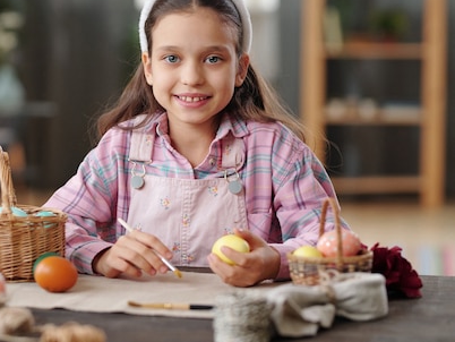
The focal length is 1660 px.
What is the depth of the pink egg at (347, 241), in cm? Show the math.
Opposite edges: (316, 246), (361, 244)
Actual size across the line of sight ≈ 5.6 cm
Apparent size = √((361 - 316)² + (246 - 244)²) = 45 px
Distance from the camera = focal length · actual size / apparent size = 1660 · 5.6 / 45 = 206.6 cm
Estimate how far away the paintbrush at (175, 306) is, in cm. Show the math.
Opposite edges: (127, 304), (213, 308)
Actual size across the line of sight ≈ 10.3 cm
Apparent size = √((213 - 127)² + (308 - 304)²) = 86 px
Distance from the camera = focal length · actual size / apparent size = 1660 · 10.3 / 86 = 198.8 cm
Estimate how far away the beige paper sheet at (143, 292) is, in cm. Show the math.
Opposite edges: (6, 287), (244, 289)
Actual size across the line of sight ≈ 29.4 cm
Apparent size = √((244 - 6)² + (289 - 287)²) = 238 px
Distance from the camera = focal length · actual size / apparent size = 1660 · 29.4 / 238 = 205.1 cm
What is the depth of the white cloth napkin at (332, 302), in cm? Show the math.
Opposite edges: (270, 316), (386, 292)
Actual size across the line of sight ≈ 13.7 cm
Apparent size = √((386 - 270)² + (316 - 292)²) = 118 px
Distance from the camera = focal length · actual size / apparent size = 1660 · 13.7 / 118 = 192.7 cm
